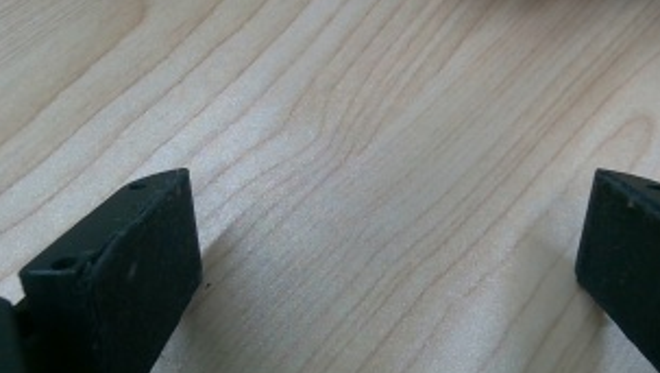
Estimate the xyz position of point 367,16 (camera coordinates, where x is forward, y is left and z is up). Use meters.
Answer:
(0.132, -0.010, 0.047)

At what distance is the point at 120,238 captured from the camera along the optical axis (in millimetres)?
62

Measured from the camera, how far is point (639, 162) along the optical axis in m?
0.108

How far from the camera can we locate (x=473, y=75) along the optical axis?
0.399 feet

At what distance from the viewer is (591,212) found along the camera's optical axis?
0.267 feet

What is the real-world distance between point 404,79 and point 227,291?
6.7 centimetres

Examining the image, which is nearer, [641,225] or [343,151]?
[641,225]

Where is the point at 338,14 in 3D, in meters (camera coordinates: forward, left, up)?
(0.133, -0.003, 0.047)

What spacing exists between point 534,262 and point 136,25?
0.119m

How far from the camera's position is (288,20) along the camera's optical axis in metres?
0.132

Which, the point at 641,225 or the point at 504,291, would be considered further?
the point at 504,291

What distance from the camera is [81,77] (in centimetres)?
12.6

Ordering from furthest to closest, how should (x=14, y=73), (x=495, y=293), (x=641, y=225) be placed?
1. (x=14, y=73)
2. (x=495, y=293)
3. (x=641, y=225)

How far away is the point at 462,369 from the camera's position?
8.9cm

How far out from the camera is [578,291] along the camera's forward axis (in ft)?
0.312

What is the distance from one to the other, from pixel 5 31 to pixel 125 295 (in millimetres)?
109

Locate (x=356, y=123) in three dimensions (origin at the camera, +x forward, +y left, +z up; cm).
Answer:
(11.6, -0.7, 1.5)

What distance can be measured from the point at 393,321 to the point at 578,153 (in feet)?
0.198

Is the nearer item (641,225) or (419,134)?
(641,225)

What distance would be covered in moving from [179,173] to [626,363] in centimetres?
9.2

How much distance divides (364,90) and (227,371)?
73 millimetres

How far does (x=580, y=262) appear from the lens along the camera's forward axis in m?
0.094

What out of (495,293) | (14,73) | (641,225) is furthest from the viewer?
(14,73)
